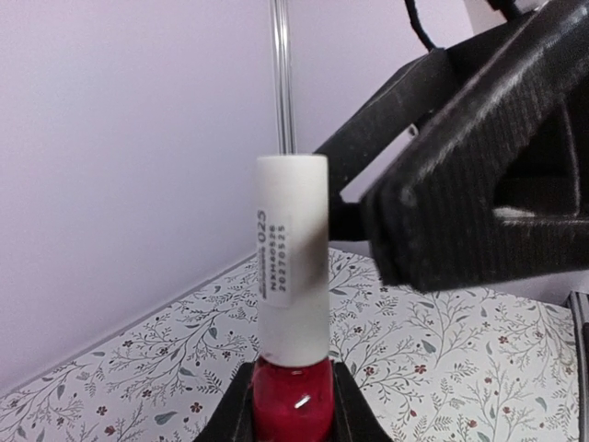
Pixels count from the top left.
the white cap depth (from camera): 2.3 inches
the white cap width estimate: 0.5 inches
